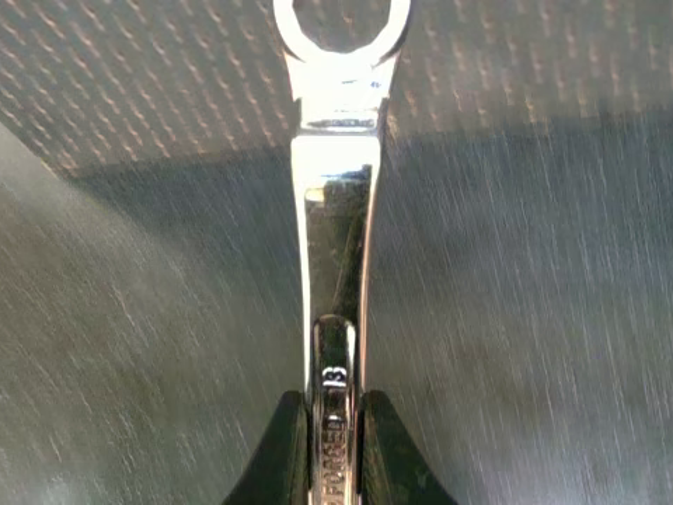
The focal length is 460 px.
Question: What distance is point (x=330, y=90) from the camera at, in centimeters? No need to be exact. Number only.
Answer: 8

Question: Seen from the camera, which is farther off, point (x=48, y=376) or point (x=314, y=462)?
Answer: point (x=48, y=376)

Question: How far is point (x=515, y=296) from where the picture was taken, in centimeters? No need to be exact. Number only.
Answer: 21

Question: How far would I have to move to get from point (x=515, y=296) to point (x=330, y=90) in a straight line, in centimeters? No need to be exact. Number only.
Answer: 16

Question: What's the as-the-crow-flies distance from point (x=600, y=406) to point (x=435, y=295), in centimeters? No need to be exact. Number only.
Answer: 8

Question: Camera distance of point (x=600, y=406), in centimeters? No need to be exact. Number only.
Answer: 18

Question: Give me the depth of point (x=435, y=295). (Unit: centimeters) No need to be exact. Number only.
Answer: 22

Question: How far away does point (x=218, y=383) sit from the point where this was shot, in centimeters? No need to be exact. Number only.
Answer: 22

